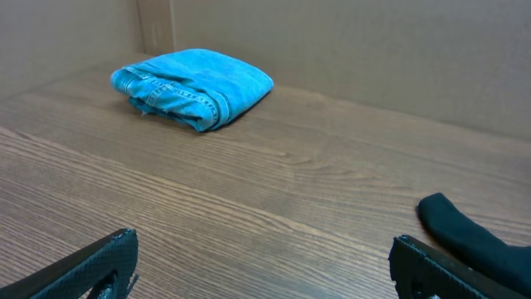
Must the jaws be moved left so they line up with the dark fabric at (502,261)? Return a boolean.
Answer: False
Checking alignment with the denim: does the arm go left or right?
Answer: left
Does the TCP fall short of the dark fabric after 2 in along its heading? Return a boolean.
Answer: True
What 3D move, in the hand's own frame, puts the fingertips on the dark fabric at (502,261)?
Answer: Right by 9.4 in; down by 5.8 in; forward by 4.9 in
